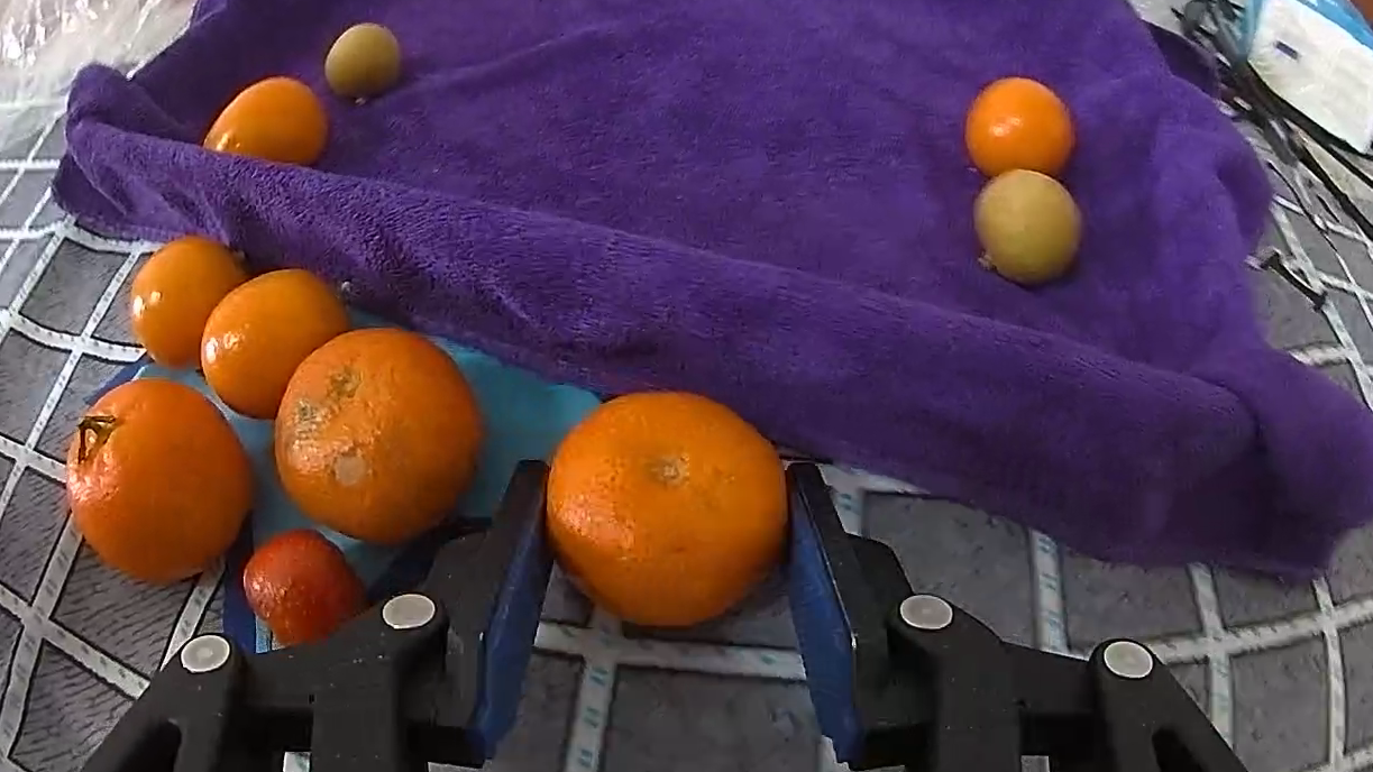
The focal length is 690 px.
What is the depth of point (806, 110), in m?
0.198
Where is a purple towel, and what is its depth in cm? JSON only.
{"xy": [668, 146], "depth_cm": 18.8}
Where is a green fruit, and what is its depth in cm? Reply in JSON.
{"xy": [1031, 227], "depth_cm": 14.7}
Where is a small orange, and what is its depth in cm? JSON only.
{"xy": [668, 521], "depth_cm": 9.3}
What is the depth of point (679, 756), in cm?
9.8
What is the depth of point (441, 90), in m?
0.207
